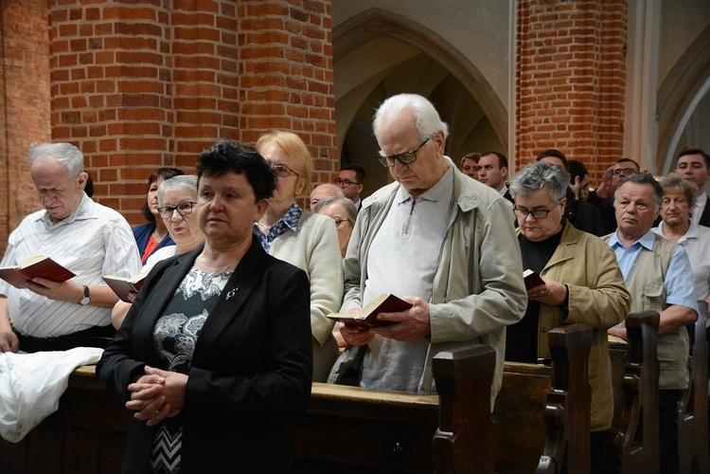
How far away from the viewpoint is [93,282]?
4.22 meters

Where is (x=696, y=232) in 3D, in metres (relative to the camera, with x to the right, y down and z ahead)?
(2.10, -0.03, 5.52)

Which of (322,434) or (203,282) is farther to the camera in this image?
(322,434)

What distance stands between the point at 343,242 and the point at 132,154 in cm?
173

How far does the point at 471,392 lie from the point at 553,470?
625 millimetres

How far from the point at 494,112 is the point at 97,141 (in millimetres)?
8467

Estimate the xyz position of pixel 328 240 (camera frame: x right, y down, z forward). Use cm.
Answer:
(-10, 1, 359)

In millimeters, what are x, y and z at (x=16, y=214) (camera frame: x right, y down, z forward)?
(-3828, -252, 10148)

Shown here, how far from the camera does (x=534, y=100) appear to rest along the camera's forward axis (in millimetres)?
11781

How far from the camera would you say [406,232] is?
324cm

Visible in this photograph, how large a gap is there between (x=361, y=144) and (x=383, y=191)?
16141 mm

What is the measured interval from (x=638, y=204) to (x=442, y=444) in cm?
257

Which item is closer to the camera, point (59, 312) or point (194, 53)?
point (59, 312)

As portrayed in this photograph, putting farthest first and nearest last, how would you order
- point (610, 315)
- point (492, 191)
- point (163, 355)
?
point (610, 315)
point (492, 191)
point (163, 355)

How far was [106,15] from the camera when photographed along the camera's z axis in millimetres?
5840

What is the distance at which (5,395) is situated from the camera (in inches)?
144

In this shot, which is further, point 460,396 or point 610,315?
point 610,315

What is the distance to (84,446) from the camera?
3.78 meters

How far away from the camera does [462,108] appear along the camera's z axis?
20312mm

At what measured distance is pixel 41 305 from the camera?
4145mm

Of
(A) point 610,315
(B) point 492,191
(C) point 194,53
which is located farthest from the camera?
(C) point 194,53

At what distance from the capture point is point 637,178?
486 centimetres

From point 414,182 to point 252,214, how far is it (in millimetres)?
724
